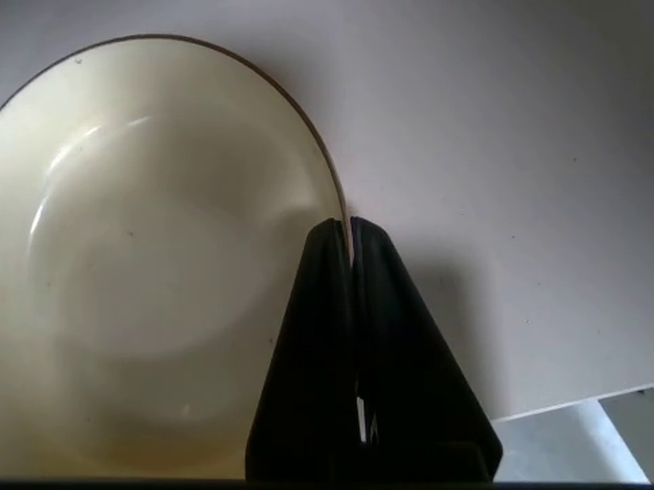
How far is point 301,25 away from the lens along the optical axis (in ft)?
0.550

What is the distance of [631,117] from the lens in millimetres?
133

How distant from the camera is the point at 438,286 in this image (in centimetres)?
13.7

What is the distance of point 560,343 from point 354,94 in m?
0.101

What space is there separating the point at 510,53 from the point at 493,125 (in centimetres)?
2.6

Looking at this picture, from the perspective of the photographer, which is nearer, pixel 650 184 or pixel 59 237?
pixel 650 184

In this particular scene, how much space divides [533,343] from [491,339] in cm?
1.1

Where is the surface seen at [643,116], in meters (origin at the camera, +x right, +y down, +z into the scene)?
(0.092, -0.037, 0.133)

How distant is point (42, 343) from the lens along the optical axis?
170 mm

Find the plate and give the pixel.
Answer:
(124, 259)

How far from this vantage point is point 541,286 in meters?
0.129

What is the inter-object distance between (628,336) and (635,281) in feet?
0.050

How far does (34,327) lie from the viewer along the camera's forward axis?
0.171m

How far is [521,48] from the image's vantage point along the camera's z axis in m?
0.146

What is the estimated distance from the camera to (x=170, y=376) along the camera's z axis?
164 mm

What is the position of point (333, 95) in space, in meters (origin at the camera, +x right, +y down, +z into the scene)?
(0.002, -0.053, 0.158)
